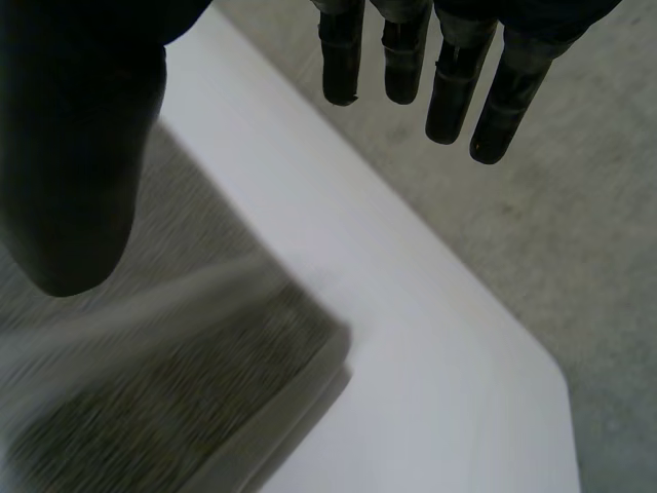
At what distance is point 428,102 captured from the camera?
62.5 cm

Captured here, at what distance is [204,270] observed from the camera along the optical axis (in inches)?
10.51

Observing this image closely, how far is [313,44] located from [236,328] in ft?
1.937

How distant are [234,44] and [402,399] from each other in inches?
24.16

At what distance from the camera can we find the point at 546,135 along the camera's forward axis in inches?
22.13

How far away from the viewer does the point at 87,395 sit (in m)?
0.175

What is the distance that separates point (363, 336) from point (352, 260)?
3.66 inches

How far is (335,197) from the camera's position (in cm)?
48.7

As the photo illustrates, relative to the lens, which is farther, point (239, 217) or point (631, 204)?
point (631, 204)

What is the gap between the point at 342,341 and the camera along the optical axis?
307 mm

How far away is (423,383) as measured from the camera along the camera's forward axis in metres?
0.341

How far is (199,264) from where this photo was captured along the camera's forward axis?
269 millimetres

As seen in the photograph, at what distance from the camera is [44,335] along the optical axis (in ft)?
0.589

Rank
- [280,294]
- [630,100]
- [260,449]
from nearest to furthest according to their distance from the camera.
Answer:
[260,449] → [280,294] → [630,100]

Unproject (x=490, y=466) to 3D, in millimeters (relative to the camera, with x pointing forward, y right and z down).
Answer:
(326, 134, 182)

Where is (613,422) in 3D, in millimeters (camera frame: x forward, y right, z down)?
(595, 429, 267)

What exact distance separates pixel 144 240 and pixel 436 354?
28.0 centimetres

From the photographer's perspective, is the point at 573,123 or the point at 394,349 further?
the point at 573,123

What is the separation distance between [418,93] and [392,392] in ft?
1.587

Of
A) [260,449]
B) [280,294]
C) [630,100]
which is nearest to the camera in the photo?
[260,449]

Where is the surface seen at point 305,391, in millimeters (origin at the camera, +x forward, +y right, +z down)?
(253, -12, 93)

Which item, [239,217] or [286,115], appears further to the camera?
[286,115]

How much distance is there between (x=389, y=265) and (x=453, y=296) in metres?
0.121
